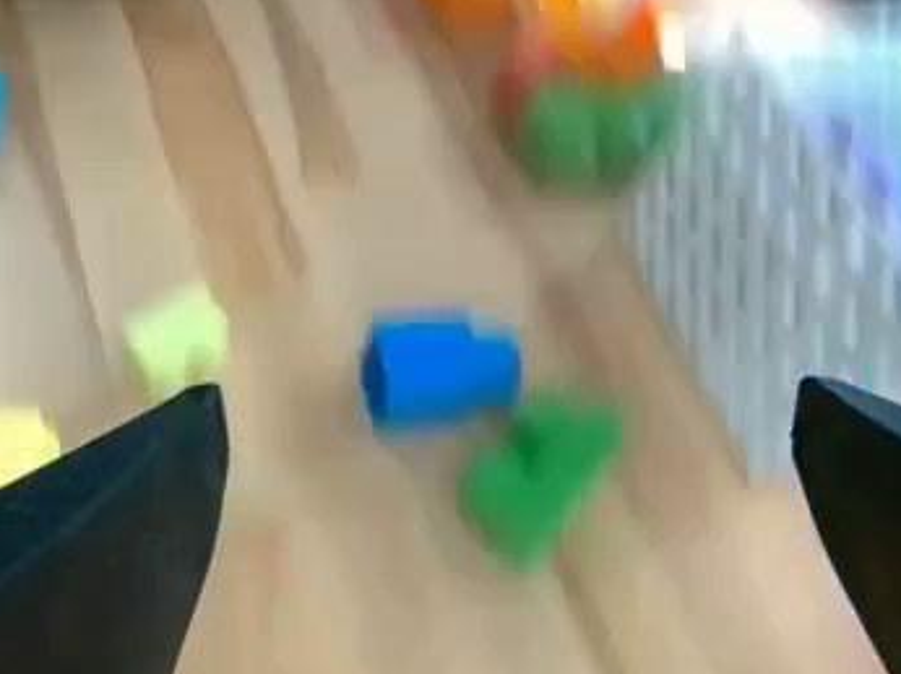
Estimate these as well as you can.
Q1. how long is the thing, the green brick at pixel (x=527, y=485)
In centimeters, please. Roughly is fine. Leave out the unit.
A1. 7

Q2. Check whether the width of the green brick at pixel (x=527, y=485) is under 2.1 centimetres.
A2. No.

